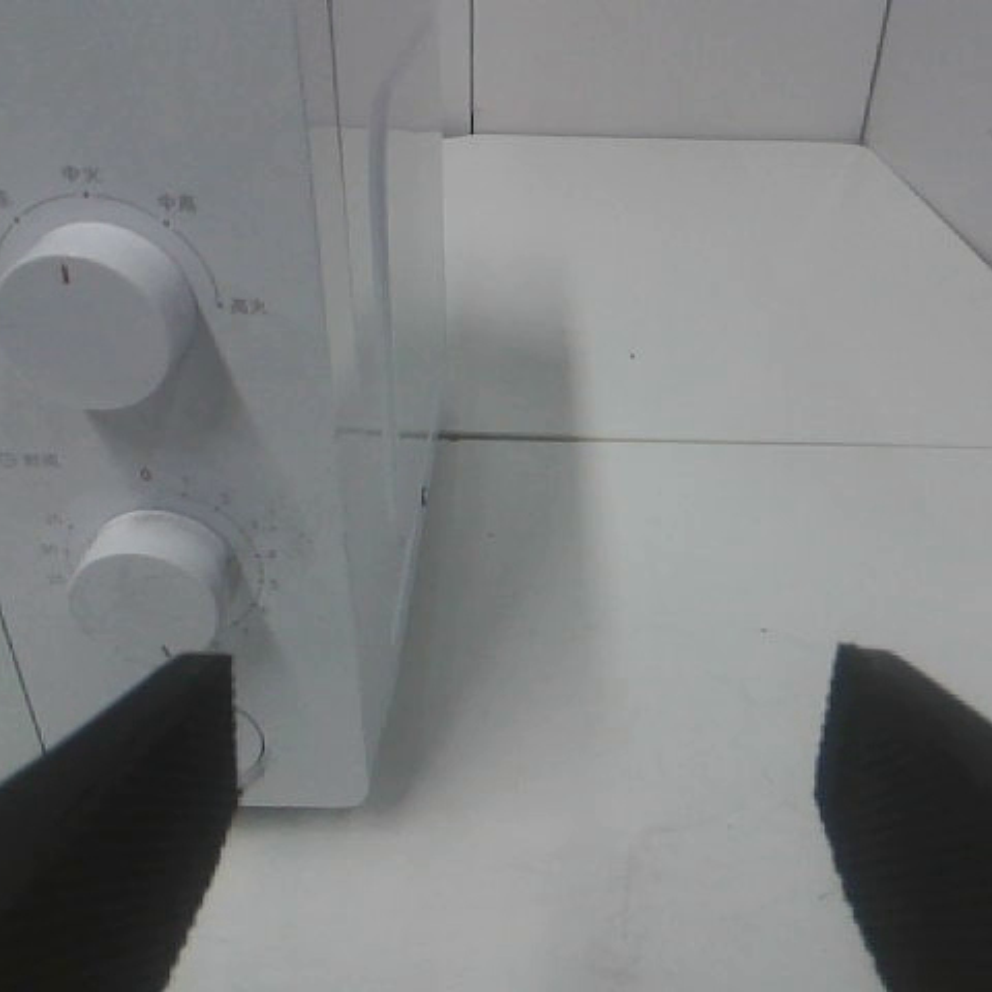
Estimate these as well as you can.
Q: how far do my fingers have to go to hit the round button at pixel <96, 315>, each way
Give it in metres. Return JSON. Use signs: + is right and up and forward.
A: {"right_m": -0.090, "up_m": 0.021, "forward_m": 0.117}
